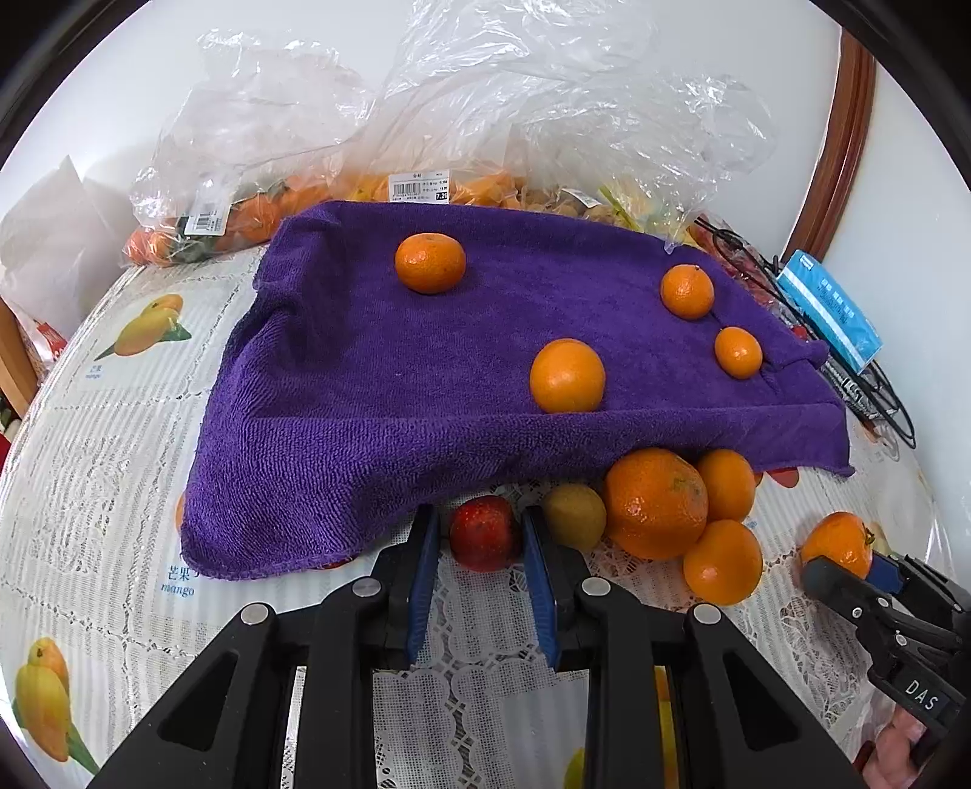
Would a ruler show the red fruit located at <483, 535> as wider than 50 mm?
No.
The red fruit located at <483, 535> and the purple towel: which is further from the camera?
purple towel
